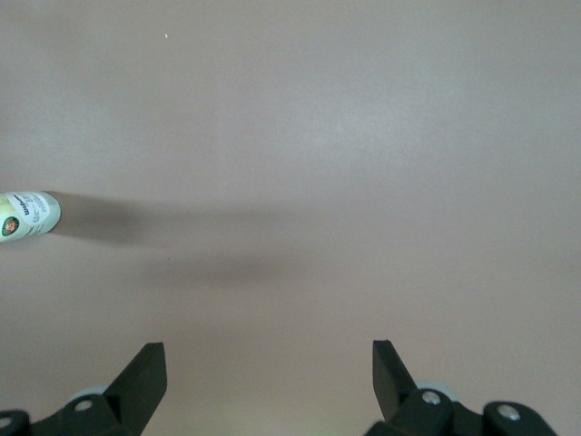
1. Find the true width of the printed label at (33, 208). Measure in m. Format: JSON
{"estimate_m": 0.053}
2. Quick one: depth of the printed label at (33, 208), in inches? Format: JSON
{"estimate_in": 21.0}
